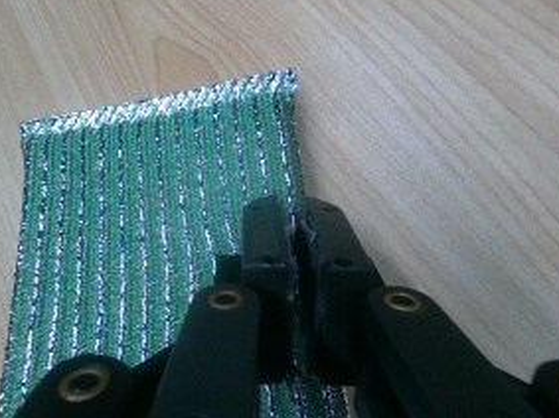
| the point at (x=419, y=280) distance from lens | 4.6 inches |
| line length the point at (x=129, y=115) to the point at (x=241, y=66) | 1.7 inches |
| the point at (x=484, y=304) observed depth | 4.5 inches |
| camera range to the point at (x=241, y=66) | 6.1 inches |
